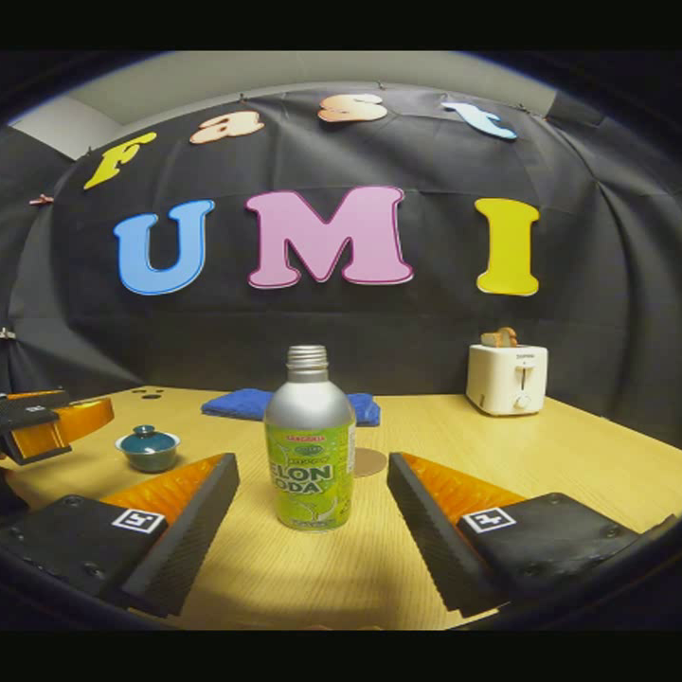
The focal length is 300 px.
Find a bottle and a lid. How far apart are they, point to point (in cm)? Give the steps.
Bottle: pixel (309, 410), depth ~ 18.6 cm
Lid: pixel (145, 441), depth ~ 30.1 cm
Gap in the image plane ~ 21.4 cm
Depth gap = 30.1 - 18.6 = 11.5 cm
Total distance = sqrt(gap in the image plane**2 + depth gap**2) = sqrt(21.4**2 + 11.5**2) = 24.3 cm
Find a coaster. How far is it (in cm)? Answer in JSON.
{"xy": [368, 457], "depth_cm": 37.0}
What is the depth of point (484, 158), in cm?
53.7
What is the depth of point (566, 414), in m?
0.428
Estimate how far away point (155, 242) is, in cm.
65.8
